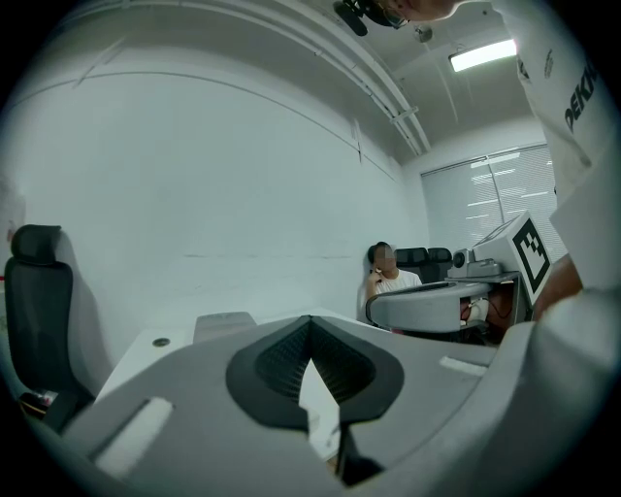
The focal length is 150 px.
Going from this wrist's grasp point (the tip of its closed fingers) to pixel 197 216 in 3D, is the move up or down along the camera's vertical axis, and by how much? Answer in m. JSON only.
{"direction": "up", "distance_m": 0.182}

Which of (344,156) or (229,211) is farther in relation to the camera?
(344,156)

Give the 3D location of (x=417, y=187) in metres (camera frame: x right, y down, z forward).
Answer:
(1.841, -1.008, 2.086)

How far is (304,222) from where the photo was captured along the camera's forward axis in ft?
2.874

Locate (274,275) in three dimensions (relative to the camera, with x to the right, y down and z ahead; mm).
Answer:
(-187, 148, 734)

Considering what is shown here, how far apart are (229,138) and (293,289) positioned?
0.906 metres

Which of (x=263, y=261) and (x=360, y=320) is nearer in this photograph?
(x=263, y=261)

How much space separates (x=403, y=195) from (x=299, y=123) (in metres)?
2.014

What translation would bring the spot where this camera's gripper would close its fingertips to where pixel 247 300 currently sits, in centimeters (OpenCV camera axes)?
(-30.4, 20.3, 53.1)

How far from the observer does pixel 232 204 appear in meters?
0.634

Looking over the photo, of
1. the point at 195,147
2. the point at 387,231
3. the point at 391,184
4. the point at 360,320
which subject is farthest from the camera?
the point at 391,184

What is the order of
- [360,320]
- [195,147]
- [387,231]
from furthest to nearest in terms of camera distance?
1. [387,231]
2. [360,320]
3. [195,147]

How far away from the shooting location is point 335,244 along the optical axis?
1.020m

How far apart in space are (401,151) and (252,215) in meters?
3.082

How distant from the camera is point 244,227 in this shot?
66.3 centimetres

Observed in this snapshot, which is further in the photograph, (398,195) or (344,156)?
(398,195)

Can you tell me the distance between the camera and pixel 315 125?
3.360 ft

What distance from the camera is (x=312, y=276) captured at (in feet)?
2.891

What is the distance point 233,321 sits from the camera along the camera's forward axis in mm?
438

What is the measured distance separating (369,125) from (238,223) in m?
2.399

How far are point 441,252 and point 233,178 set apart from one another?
2.208 metres

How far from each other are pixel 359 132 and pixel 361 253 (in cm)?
145.6

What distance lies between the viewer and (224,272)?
59.4 cm

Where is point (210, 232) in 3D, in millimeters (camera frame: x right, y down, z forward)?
(-440, -61, 569)

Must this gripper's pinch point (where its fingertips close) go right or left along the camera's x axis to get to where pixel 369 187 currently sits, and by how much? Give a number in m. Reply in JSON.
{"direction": "right", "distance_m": 0.604}

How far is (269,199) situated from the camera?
75.2cm

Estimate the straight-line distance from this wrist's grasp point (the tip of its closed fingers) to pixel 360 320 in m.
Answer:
1.255
